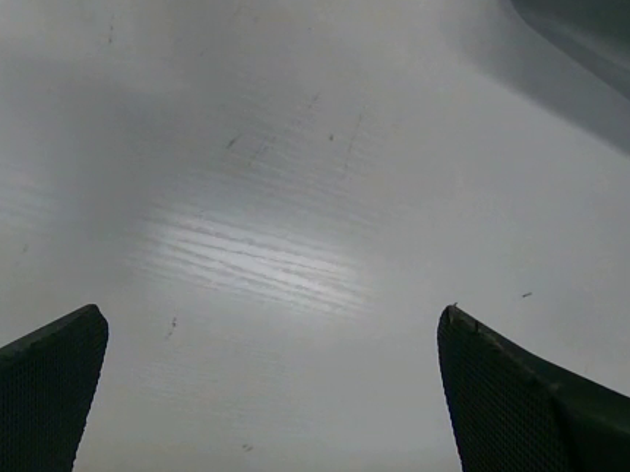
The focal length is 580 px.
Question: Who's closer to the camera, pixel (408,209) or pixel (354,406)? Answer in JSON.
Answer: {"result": "pixel (408,209)"}

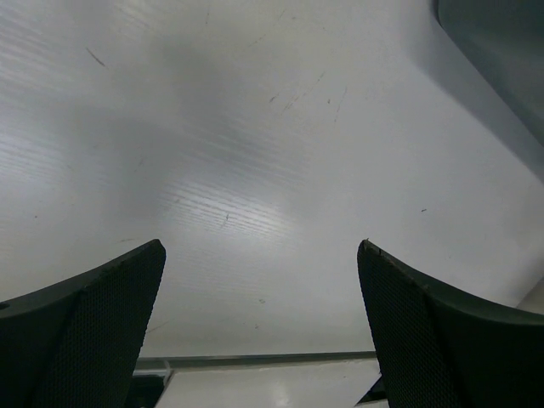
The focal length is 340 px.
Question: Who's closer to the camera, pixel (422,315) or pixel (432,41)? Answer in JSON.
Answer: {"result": "pixel (422,315)"}

